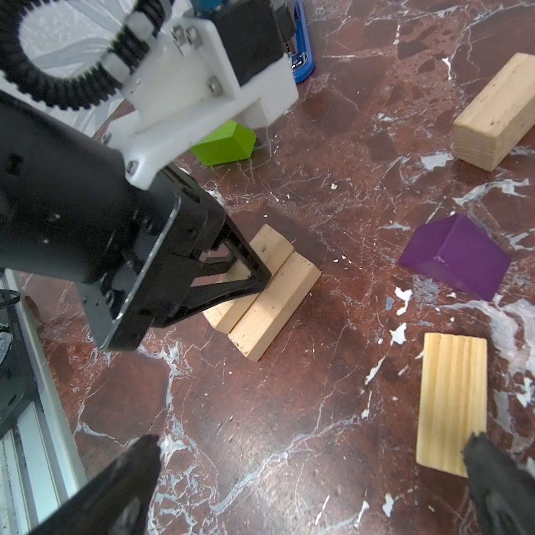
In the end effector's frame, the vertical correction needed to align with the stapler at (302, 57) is 13 cm up.
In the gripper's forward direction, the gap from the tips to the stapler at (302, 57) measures 34 cm.
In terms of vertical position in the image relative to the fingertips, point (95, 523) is further down.
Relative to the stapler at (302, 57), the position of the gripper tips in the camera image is lower.
